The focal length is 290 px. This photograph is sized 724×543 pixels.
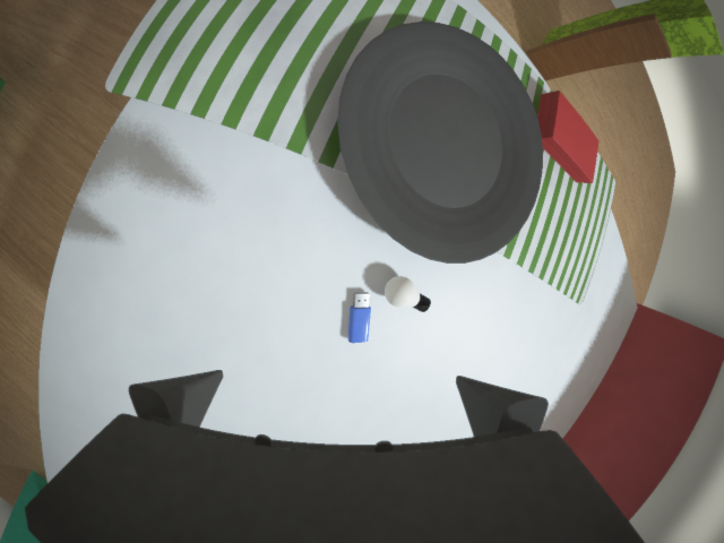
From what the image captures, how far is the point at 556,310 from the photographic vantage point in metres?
0.343

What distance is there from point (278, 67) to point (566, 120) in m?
0.296

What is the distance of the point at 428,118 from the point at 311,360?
22.6 cm

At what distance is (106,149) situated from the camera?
0.142 m

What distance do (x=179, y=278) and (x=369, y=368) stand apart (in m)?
0.181

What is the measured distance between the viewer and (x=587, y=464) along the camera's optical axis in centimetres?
42.6

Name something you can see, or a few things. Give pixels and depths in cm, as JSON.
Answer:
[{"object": "box", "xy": [567, 137], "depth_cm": 24.0}, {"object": "bulb", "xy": [405, 294], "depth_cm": 22.1}, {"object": "USB stick", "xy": [359, 318], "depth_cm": 23.1}, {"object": "plate", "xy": [440, 141], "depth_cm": 22.0}]

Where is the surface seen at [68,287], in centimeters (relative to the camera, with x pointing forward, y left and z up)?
(15.0, 24.3, -1.4)

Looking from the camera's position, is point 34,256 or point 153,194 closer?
point 153,194

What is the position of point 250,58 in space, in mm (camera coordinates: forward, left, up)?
(160, 82, 156)

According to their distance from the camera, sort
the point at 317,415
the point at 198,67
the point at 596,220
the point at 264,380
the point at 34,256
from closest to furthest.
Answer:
1. the point at 198,67
2. the point at 264,380
3. the point at 317,415
4. the point at 596,220
5. the point at 34,256

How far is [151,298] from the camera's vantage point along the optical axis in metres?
0.180

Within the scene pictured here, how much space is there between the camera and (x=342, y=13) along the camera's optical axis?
0.169m

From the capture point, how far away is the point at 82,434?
0.561 feet

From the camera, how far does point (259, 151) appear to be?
0.604 ft

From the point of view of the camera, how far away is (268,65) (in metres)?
0.166

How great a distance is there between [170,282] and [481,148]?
11.24 inches

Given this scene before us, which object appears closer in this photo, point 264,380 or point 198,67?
point 198,67
